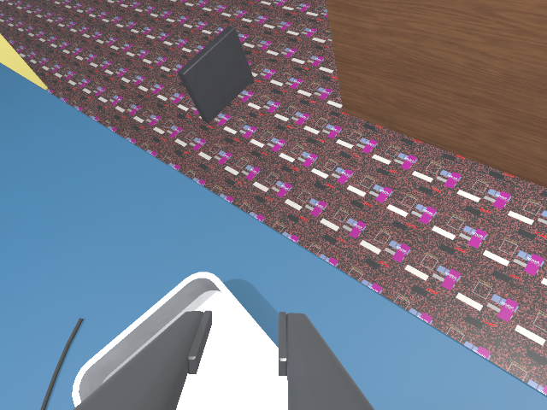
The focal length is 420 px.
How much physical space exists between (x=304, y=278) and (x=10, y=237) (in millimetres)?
443

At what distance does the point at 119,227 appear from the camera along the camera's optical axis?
22.54 inches

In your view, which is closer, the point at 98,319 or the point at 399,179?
the point at 98,319

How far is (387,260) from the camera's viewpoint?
136.3cm

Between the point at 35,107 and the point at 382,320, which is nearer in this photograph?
the point at 382,320

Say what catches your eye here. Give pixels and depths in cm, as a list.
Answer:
- tray (225, 360): 43.2 cm

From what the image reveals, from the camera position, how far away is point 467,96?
50.89 inches

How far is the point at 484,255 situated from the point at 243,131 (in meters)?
1.08

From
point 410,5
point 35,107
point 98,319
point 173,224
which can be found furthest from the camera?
point 410,5

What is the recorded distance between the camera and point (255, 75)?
81.01 inches

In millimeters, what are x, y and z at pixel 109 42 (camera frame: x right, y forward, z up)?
(-1002, 2597, 997)

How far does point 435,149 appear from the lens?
1.55 m

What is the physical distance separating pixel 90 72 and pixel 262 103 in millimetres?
1186

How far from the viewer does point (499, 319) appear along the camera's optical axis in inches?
46.60

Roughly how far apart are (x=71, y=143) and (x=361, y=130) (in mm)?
1222

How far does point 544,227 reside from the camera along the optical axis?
1295 mm

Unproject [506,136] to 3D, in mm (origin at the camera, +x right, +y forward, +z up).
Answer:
(718, 1308, 212)

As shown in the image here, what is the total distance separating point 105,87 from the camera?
2.33m
